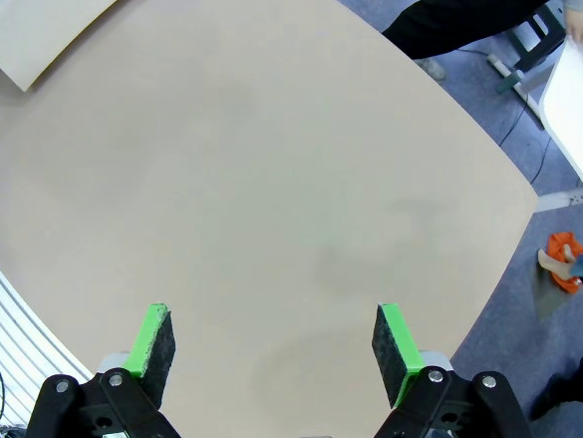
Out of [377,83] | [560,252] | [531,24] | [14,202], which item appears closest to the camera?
[14,202]

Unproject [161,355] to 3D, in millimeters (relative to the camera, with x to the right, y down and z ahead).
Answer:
(-45, 47, 114)

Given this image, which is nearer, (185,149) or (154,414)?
(154,414)

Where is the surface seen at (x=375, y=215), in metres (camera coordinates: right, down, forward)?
(0.104, -0.005, 0.440)

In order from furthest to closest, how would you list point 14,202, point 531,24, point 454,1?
point 531,24 → point 454,1 → point 14,202

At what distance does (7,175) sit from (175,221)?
25.2cm

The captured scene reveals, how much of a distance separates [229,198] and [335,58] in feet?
0.779

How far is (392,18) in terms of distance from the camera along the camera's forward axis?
1.552 meters

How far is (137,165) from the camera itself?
1.294 ft

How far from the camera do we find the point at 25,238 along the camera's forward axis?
365 mm

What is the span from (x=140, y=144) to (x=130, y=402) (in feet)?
1.220

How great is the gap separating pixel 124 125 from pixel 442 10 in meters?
0.960

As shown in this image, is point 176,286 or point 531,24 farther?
point 531,24

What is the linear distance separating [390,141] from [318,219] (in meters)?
0.145

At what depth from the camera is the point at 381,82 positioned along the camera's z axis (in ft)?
1.529

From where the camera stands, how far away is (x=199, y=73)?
41.8 centimetres

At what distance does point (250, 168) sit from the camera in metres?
0.421

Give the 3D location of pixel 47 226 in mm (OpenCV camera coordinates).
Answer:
(-299, 9, 372)

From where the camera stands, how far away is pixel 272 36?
44.3 cm

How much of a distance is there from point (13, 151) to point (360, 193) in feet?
1.522

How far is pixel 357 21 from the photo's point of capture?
47.3 cm

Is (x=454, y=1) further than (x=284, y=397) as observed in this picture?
Yes

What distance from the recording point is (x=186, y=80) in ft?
1.359
